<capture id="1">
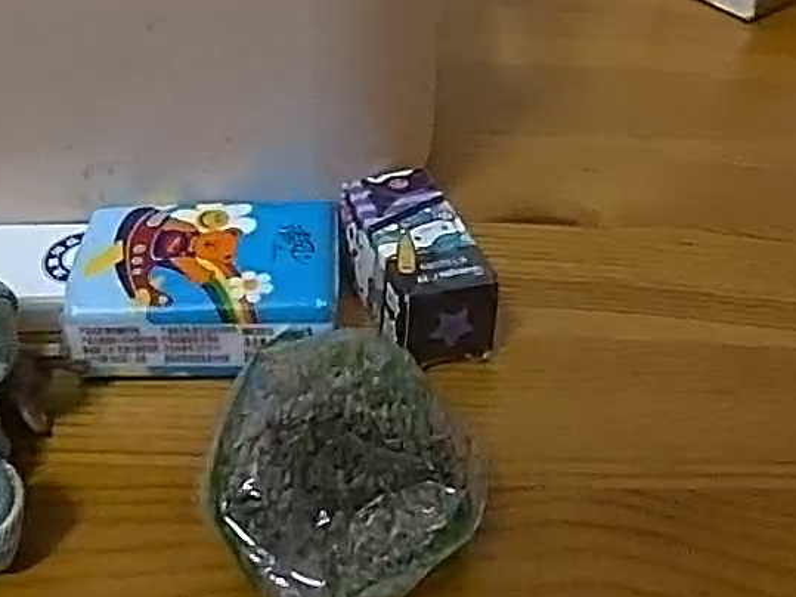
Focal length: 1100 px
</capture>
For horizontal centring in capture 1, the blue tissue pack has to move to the right.
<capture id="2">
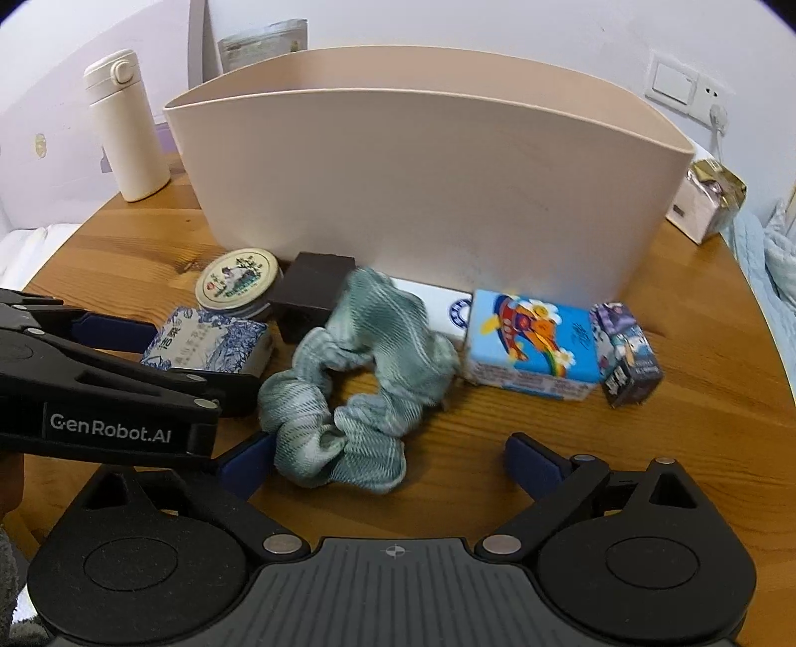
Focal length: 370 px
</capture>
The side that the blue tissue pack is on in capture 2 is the right.
